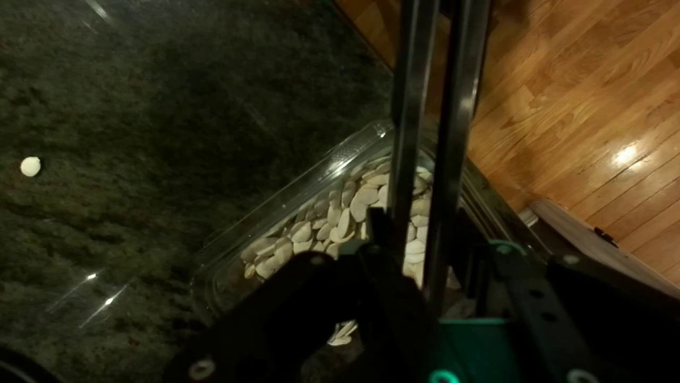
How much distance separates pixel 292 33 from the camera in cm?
25.6

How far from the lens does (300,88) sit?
26.6cm

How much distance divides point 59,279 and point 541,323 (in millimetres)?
362

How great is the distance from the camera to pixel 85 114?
0.279 metres

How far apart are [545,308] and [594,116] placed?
3.990ft

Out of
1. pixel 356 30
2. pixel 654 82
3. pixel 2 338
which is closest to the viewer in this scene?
pixel 356 30

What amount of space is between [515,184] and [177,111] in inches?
42.57

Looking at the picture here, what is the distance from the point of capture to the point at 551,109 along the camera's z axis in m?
1.089

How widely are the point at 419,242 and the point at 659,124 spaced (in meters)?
1.194

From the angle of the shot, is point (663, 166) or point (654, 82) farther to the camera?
point (663, 166)

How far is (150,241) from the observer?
0.304m

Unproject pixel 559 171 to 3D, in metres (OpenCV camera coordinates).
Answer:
(0.631, -0.064, 1.140)

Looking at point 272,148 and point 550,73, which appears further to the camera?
point 550,73

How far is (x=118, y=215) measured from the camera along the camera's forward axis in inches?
11.78

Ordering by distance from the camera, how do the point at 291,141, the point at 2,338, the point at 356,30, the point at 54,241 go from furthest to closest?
1. the point at 2,338
2. the point at 54,241
3. the point at 291,141
4. the point at 356,30

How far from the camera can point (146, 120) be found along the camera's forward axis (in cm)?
27.8

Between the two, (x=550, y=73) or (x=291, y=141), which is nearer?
(x=291, y=141)

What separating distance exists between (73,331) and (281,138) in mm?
250

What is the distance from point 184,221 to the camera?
29.8 centimetres

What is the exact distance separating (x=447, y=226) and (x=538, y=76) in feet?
3.577

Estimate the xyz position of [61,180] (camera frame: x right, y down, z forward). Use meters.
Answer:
(-0.212, -0.009, 0.294)

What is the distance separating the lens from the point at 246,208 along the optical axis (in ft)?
0.959

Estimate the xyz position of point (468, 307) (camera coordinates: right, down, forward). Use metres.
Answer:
(0.085, 0.078, 0.265)
